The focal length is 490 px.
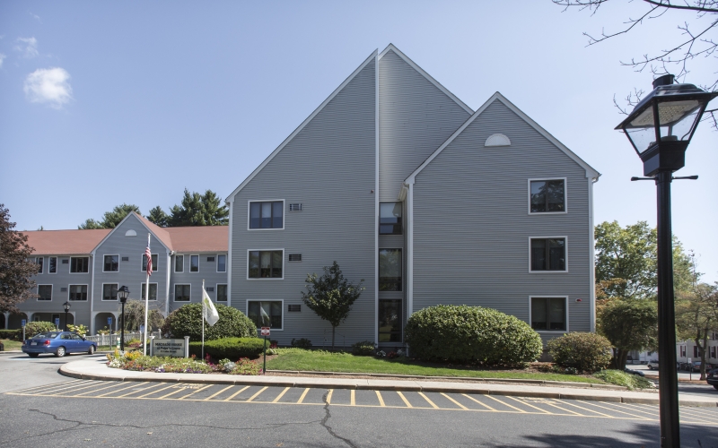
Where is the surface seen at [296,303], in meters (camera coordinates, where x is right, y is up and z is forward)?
(-3.29, -4.19, 25.80)

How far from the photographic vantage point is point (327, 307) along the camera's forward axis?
77.6ft

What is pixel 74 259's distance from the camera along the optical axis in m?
42.7

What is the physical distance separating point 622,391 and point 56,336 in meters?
27.5

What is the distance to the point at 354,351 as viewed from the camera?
23594 millimetres

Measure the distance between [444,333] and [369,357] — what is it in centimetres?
426

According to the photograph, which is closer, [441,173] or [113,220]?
[441,173]

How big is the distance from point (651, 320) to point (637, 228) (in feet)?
101

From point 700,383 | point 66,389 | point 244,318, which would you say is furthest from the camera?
point 700,383

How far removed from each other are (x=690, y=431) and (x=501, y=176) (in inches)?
569

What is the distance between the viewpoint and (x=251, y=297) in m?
26.3

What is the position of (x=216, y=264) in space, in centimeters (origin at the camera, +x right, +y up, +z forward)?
(-1158, -333, 3981)

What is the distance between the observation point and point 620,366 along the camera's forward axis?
24688mm

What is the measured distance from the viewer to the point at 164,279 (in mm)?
39500

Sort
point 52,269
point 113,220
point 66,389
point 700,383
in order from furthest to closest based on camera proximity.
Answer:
point 113,220 → point 52,269 → point 700,383 → point 66,389

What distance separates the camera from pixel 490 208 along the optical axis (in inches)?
912

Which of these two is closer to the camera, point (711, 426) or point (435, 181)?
point (711, 426)

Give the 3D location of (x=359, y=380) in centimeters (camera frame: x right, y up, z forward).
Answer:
(1, -505, 1576)

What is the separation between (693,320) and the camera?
34.7 meters

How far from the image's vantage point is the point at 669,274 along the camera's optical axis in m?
4.30

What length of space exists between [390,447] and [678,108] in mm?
6326

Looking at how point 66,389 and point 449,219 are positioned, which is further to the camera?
point 449,219

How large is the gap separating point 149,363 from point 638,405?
16.4m
